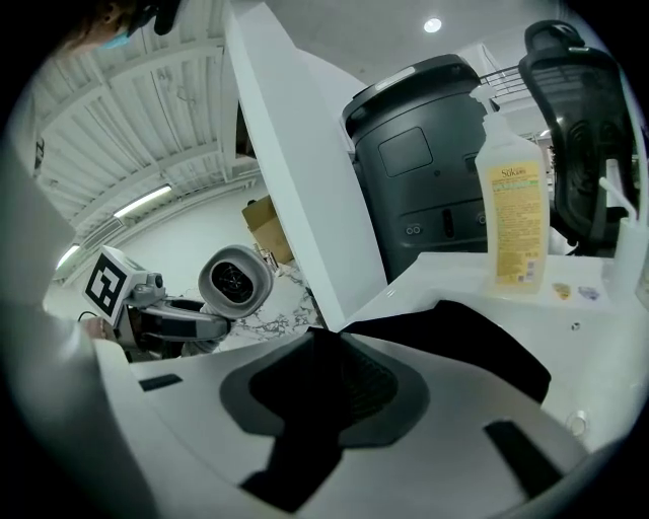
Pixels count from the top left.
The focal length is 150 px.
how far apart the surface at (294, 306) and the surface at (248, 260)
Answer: 25.7 in.
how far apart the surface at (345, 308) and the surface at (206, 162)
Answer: 137.1 in.
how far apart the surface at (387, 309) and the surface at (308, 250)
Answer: 12.4 in.
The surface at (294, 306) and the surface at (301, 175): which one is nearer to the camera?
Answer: The surface at (301, 175).
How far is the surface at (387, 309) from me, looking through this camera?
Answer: 10.2 in.
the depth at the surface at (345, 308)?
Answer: 19.5 in.
